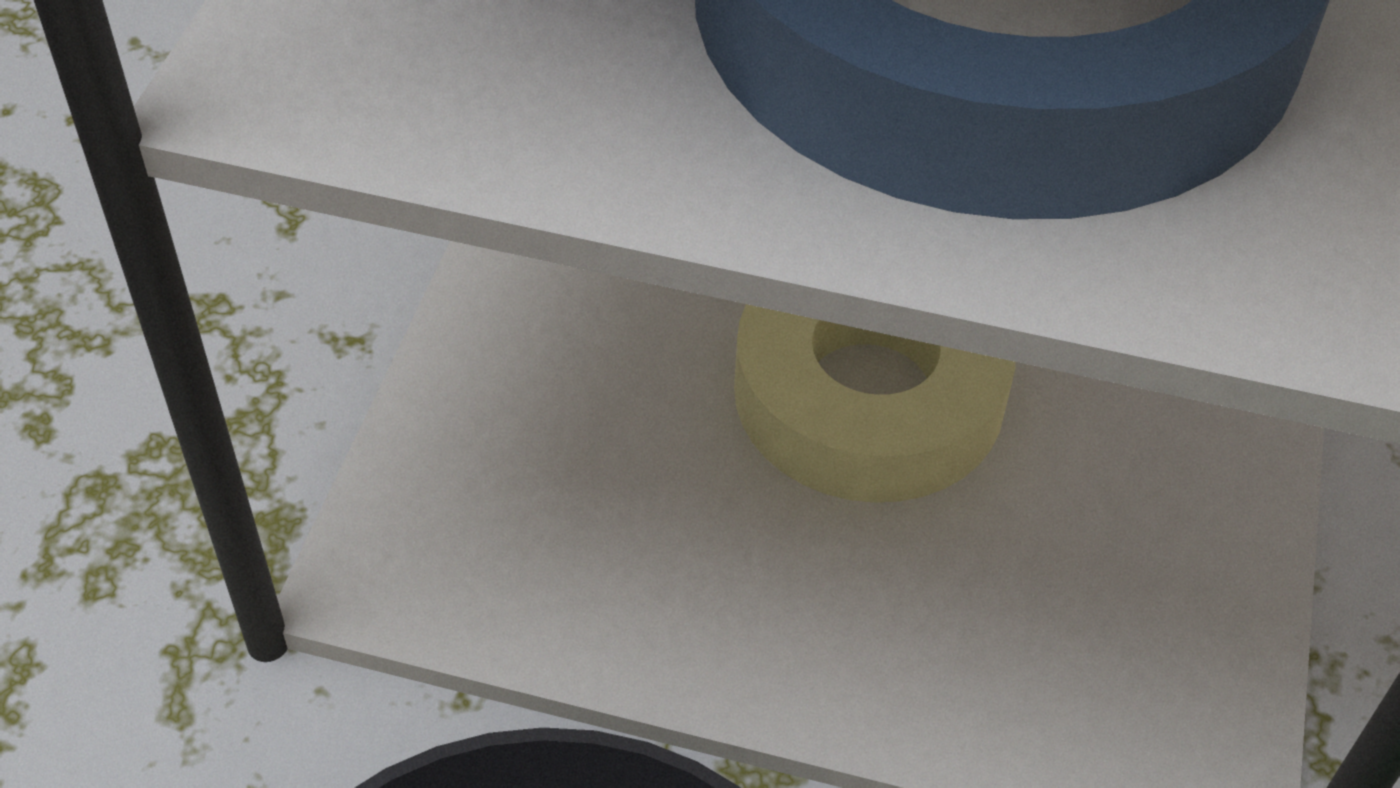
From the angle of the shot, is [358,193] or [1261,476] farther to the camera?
[1261,476]

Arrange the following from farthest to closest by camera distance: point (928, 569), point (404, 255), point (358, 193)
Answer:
1. point (404, 255)
2. point (928, 569)
3. point (358, 193)

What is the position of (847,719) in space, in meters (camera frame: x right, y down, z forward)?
(0.033, 0.073, 0.414)

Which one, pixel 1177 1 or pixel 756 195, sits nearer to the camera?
pixel 756 195

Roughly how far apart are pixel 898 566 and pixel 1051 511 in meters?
0.042

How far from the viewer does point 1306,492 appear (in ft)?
1.495

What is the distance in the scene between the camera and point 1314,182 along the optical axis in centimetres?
30.4

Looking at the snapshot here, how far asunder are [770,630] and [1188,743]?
3.82 inches

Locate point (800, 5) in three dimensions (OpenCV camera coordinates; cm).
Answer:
(1.6, -6.2, 29.2)

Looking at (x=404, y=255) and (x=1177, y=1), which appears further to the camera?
(x=404, y=255)

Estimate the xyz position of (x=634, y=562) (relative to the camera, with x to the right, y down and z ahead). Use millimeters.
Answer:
(-16, 40, 438)

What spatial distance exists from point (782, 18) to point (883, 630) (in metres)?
0.182

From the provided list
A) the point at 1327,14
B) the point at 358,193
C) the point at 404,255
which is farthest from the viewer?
the point at 404,255

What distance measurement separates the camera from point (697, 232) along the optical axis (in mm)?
294

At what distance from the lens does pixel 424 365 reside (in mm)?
475

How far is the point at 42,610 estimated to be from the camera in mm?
435

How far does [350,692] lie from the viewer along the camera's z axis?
0.423m

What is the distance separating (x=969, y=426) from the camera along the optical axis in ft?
1.450

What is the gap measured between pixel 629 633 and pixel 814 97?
171 mm

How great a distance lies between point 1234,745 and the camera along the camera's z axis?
41.2cm

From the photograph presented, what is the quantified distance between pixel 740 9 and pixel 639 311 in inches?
7.66

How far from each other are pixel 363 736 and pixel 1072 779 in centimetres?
15.9

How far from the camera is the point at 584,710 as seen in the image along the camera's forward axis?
0.415 metres
